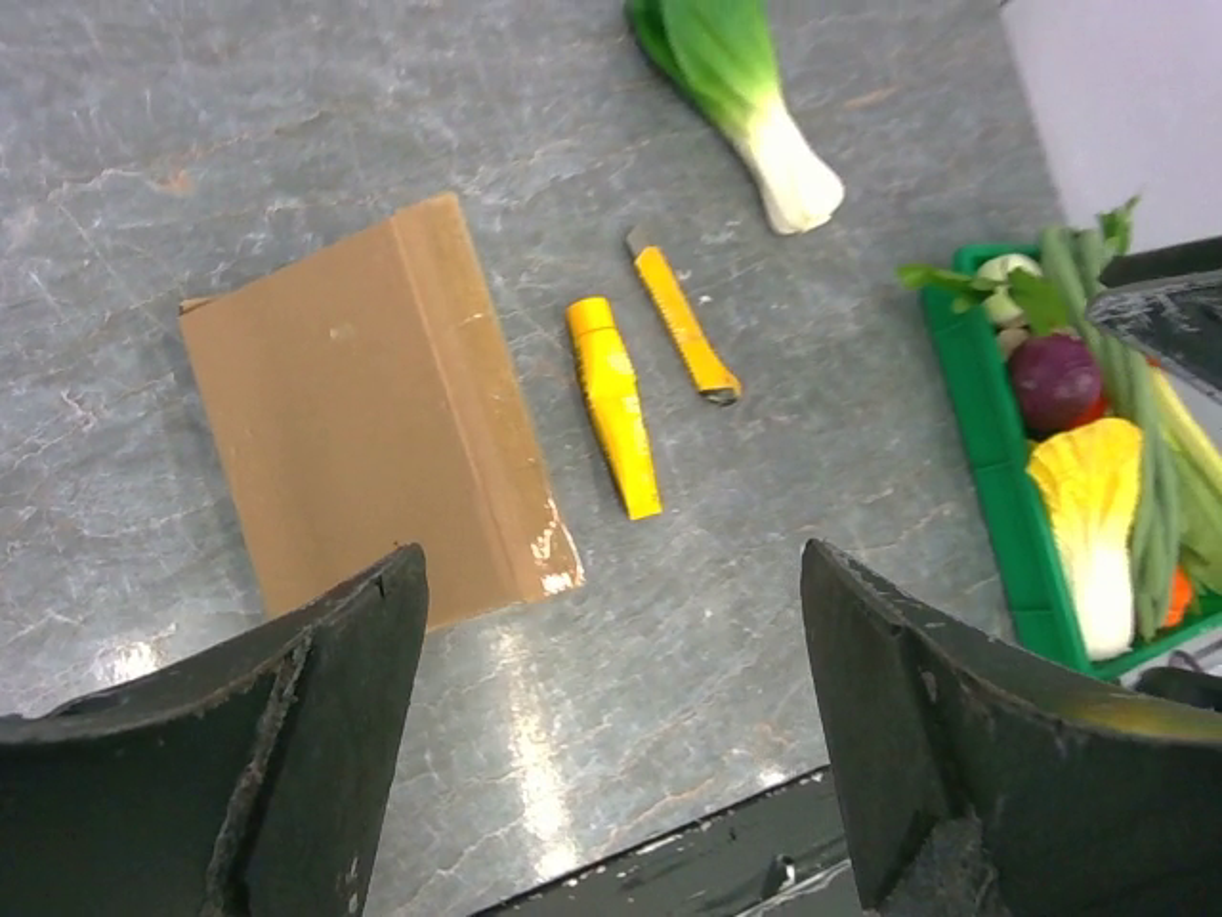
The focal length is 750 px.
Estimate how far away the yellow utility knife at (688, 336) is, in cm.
55.1
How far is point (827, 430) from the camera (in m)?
0.595
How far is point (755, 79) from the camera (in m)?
0.561
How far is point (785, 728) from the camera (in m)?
0.522
